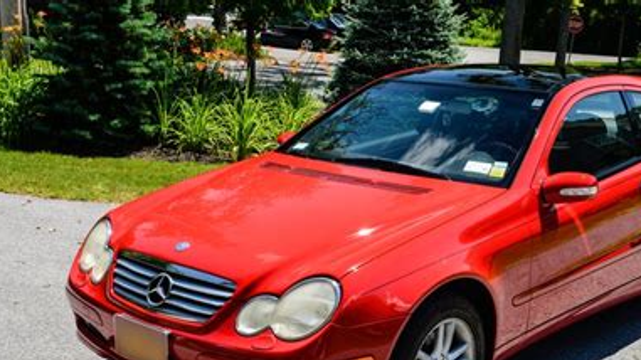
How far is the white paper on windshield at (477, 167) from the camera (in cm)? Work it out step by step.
Edges: (464, 165), (491, 168)
True size ≈ 13.9 cm
Size in pixels = √((491 - 464)² + (168 - 165)²) = 27 px
Focal length ≈ 920 px
Distance from the camera = focal length · true size / size in pixels = 920 · 13.9 / 27 = 473.6 cm
